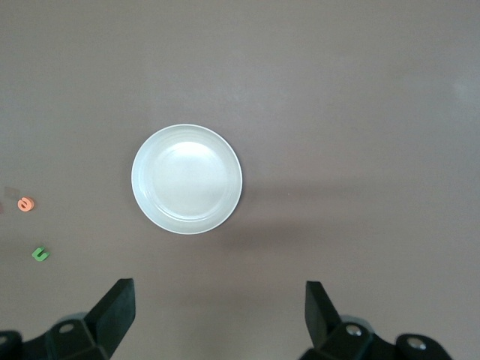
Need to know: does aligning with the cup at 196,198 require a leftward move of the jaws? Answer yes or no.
Not in this picture

